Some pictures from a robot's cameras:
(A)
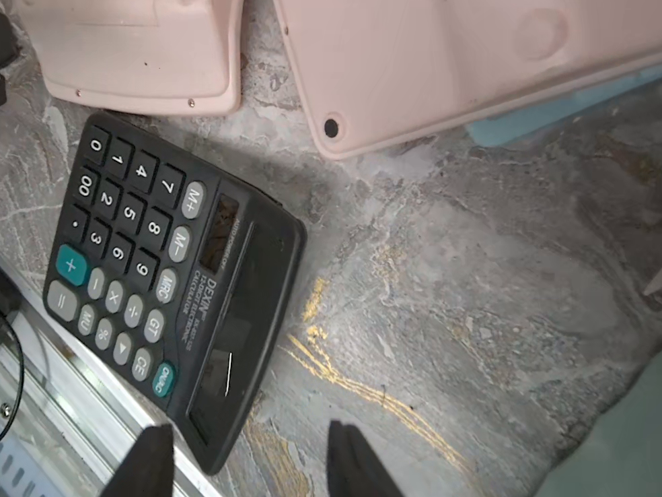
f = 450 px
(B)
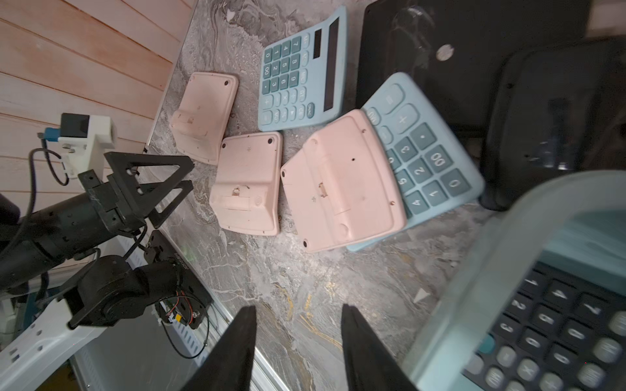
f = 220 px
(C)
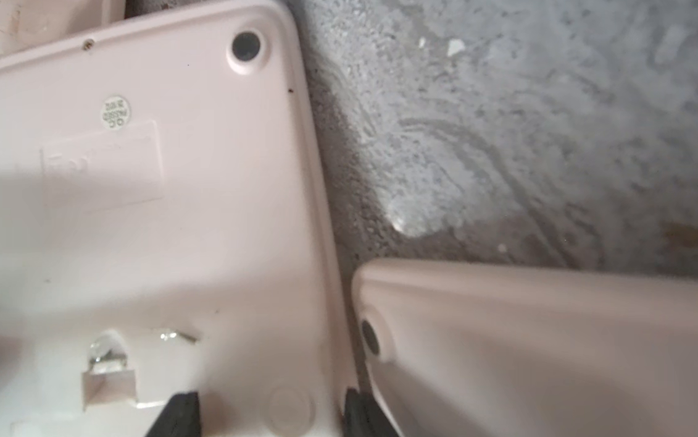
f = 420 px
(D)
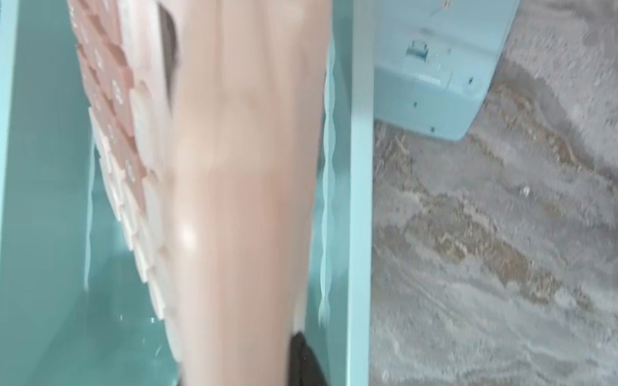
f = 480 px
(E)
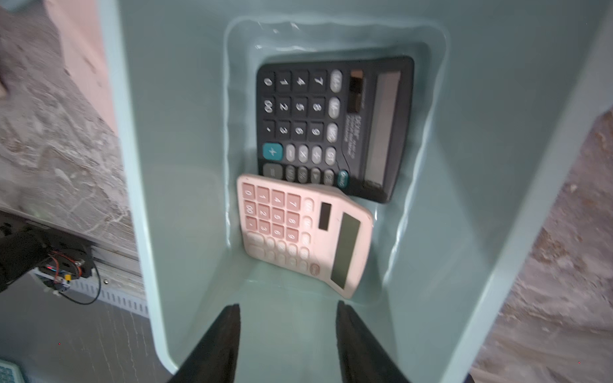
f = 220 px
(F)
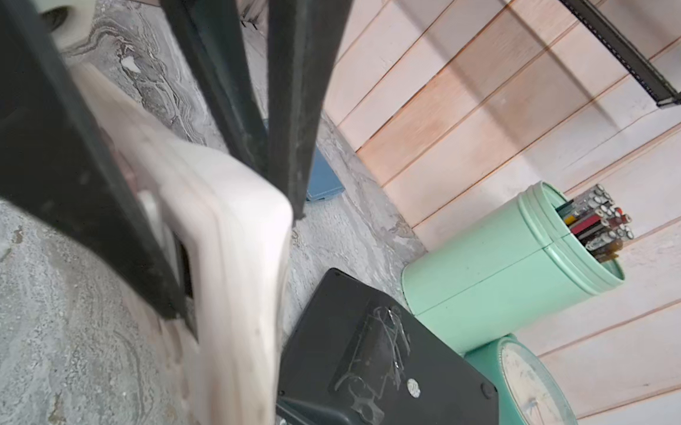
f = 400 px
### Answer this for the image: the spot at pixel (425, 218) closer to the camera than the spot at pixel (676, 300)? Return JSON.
{"result": false}

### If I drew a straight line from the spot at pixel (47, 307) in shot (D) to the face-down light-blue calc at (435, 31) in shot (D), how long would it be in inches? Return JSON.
{"result_in": 12.8}

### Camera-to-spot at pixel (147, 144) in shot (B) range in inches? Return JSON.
{"result_in": 19.9}

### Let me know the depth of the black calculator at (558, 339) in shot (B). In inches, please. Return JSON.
{"result_in": 6.6}

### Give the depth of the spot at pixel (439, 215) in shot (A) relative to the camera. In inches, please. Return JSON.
{"result_in": 8.3}

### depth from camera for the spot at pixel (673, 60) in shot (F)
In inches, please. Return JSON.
{"result_in": 19.7}

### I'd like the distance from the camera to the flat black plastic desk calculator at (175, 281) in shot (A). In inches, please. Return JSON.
{"result_in": 8.4}

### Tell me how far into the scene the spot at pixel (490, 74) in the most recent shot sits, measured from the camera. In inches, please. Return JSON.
{"result_in": 22.5}

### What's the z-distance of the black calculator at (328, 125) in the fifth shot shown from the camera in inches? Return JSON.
{"result_in": 8.3}

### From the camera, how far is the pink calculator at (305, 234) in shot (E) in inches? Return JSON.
{"result_in": 9.0}

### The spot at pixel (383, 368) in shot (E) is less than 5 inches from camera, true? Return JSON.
{"result": true}

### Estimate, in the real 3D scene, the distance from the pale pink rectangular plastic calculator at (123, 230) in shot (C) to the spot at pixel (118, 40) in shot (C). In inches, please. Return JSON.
{"result_in": 1.8}

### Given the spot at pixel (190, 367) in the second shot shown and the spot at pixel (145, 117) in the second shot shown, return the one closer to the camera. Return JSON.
{"result": "spot at pixel (190, 367) in the second shot shown"}

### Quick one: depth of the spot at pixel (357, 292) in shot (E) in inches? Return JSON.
{"result_in": 10.2}

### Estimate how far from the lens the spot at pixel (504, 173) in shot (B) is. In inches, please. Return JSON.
{"result_in": 7.3}

